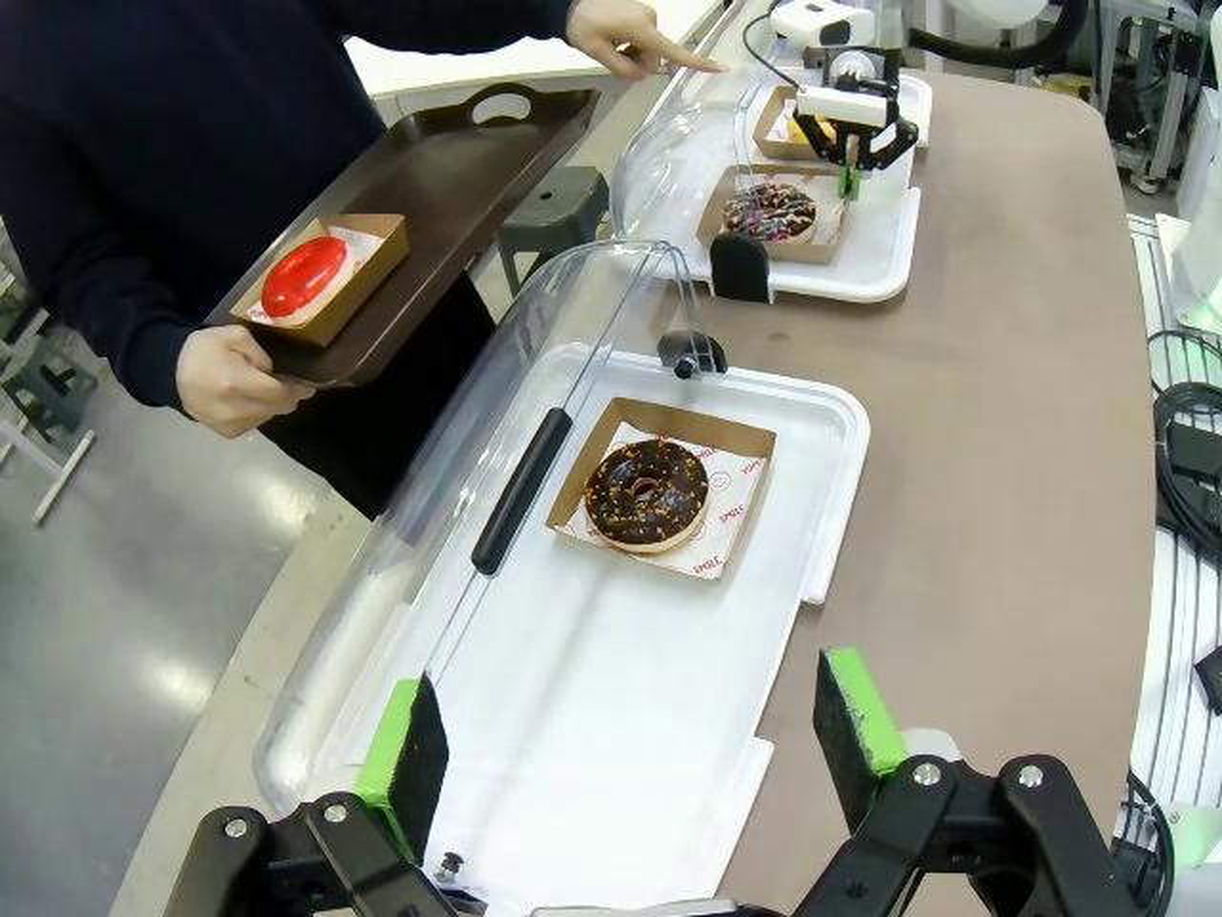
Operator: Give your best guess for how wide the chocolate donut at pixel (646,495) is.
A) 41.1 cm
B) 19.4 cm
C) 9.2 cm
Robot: C)
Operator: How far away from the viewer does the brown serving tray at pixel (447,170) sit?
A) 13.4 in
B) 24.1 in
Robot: B)
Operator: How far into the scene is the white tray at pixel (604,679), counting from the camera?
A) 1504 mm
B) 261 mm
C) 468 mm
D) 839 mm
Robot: C)
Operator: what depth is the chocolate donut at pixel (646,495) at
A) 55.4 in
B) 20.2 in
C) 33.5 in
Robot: B)
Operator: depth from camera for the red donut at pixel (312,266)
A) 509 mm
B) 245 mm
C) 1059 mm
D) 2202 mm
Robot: A)
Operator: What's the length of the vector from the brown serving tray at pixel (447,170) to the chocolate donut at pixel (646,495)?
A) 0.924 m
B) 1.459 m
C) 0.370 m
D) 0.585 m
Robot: C)
